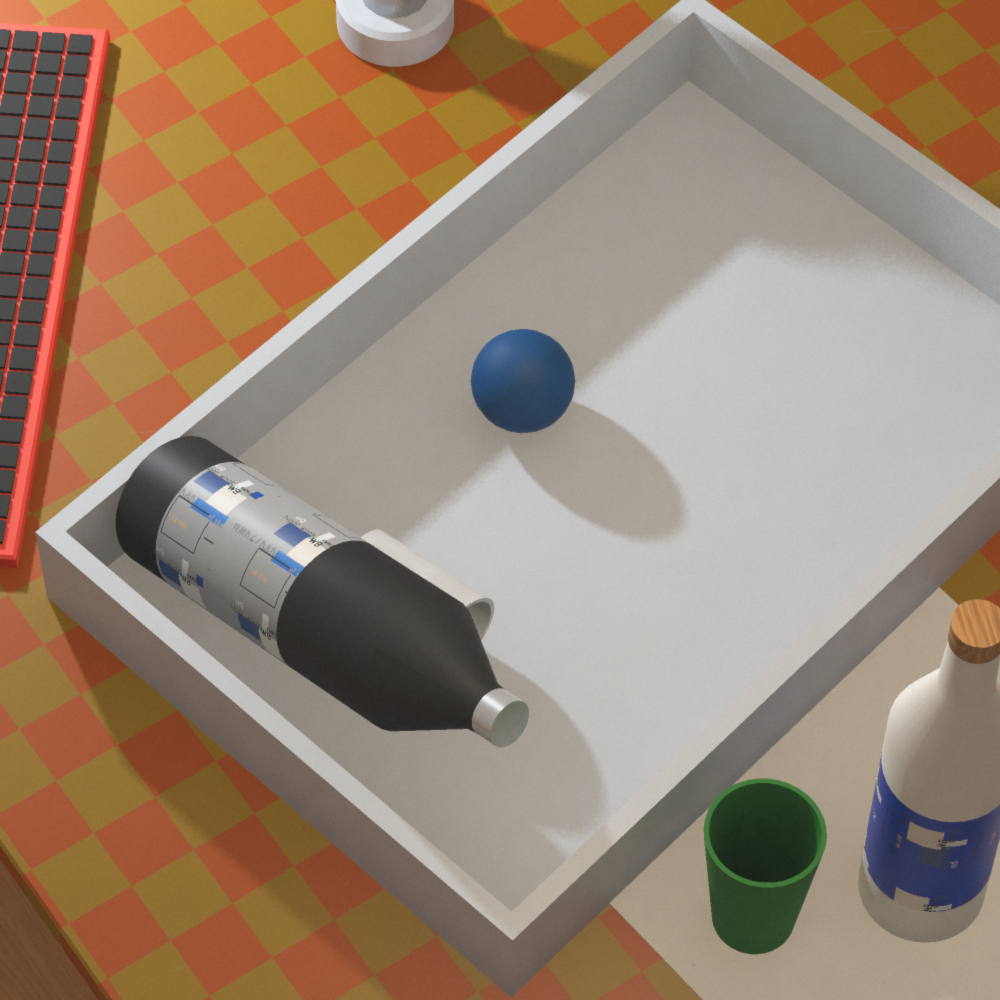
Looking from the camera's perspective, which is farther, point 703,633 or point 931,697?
point 703,633

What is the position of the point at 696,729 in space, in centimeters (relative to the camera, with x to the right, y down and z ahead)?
(12.0, 14.1, 228.7)

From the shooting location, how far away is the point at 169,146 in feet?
8.32

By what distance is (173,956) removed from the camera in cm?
220.3

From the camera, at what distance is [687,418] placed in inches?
95.01

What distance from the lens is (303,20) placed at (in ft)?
8.53

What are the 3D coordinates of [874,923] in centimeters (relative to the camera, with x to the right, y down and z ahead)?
(22.2, 25.2, 221.8)

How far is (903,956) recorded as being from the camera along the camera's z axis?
2.21 m

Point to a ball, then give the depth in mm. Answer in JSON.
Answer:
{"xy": [523, 381], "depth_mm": 2355}

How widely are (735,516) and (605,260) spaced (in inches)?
8.56

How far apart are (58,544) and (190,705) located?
127mm

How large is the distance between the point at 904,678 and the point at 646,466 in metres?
0.22

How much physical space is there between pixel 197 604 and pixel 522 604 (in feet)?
0.67

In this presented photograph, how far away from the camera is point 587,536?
7.753 ft

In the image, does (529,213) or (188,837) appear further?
(529,213)

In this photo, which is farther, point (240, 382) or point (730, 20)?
point (730, 20)

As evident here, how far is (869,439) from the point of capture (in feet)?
7.89

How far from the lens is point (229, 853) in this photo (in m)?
2.24
